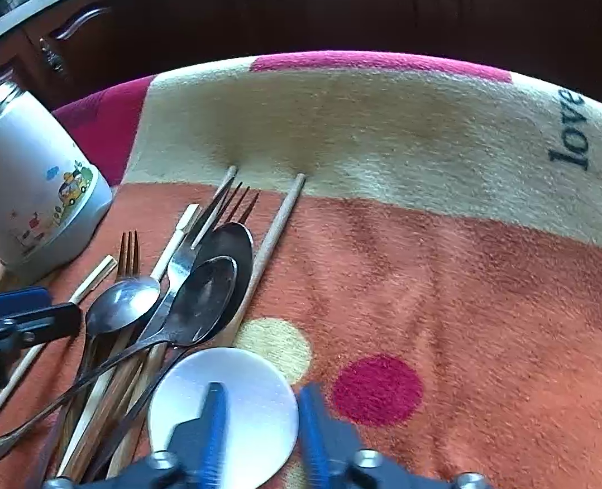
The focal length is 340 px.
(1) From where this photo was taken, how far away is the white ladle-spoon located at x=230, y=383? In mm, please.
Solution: Roughly 118 millimeters from the viewpoint.
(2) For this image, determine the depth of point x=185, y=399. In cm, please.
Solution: I'd estimate 11.3 centimeters.
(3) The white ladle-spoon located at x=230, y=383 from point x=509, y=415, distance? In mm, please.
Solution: Around 109 millimeters.
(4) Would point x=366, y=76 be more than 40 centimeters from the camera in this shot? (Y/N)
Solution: N
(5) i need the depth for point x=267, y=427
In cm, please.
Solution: The depth is 11.0 centimeters.
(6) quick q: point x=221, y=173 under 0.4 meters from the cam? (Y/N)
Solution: Y
